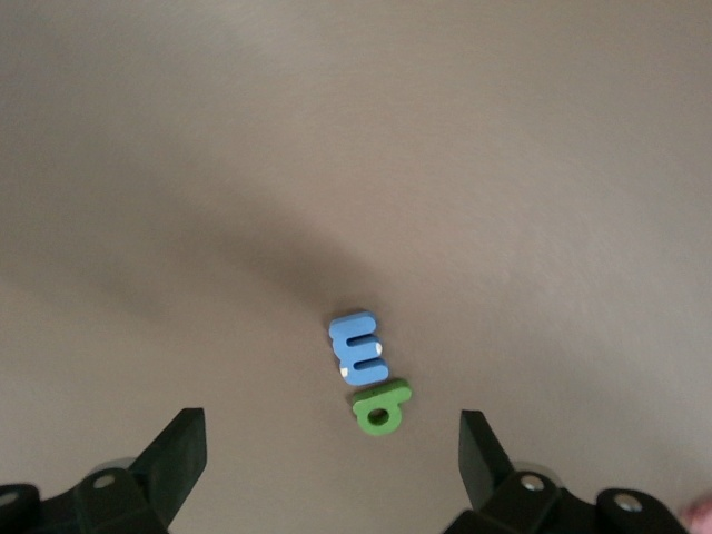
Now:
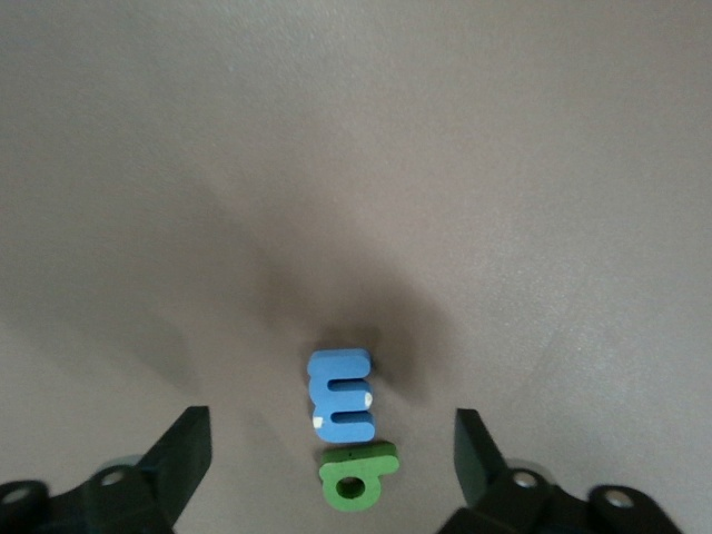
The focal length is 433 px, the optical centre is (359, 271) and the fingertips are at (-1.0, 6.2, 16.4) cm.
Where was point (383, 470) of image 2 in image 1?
[400, 399]
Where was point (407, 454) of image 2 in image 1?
[417, 385]
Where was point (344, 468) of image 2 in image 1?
[370, 403]
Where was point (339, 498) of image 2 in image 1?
[372, 426]
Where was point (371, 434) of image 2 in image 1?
[386, 374]
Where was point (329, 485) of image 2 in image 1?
[362, 418]
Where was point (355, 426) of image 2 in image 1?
[373, 370]
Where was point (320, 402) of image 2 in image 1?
[343, 356]
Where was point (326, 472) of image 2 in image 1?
[358, 408]
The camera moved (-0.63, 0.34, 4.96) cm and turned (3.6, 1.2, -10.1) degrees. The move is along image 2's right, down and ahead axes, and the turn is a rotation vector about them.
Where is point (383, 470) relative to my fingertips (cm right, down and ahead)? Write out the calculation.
Match in image 1: (400, 399)
Lens distortion: small
With the camera's turn undone = (400, 399) rotated by (-3.6, -1.2, 10.1) degrees = (366, 433)
Disparity in y = 433 - 470 = -37 px
Pixels from centre = 433 - 271 = 162 px
Depth = (focal length × move down - pixels from centre × move ahead) / disparity = (433 × 0.34 - 162 × 4.96) / (-37) = (147.22 - 803.52) / (-37) = -656.3 / (-37) = 17.7 cm
Right of the camera = (x - centre x) × depth / focal length = (383 - 359) × 17.7 / 433 = 1.0 cm
Down from the camera = (y - centre y) × depth / focal length = (470 - 271) × 17.7 / 433 = 8.1 cm
From the fingertips = (right, down, depth) - fingertips = (1.0, 8.1, 17.7) - (-1.0, 6.2, 16.4) = (2.0, 1.9, 1.3) cm
Would the fingertips close on that exact spot? no
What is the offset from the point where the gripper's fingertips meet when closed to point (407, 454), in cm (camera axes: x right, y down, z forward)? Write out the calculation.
Match in image 1: (417, 385)
Lens distortion: small
With the camera's turn undone = (417, 385) rotated by (-3.6, -1.2, 10.1) degrees = (385, 422)
Disparity in y = 422 - 454 = -32 px
Pixels from centre = 422 - 271 = 151 px
Depth = (focal length × move down - pixels from centre × move ahead) / disparity = (433 × 0.34 - 151 × 4.96) / (-32) = (147.22 - 748.96) / (-32) = -601.74 / (-32) = 18.8 cm
Right of the camera = (x - centre x) × depth / focal length = (407 - 359) × 18.8 / 433 = 2.1 cm
Down from the camera = (y - centre y) × depth / focal length = (454 - 271) × 18.8 / 433 = 7.9 cm
From the fingertips = (right, down, depth) - fingertips = (2.1, 7.9, 18.8) - (-1.0, 6.2, 16.4) = (3.1, 1.7, 2.4) cm
Would the fingertips close on that exact spot? no
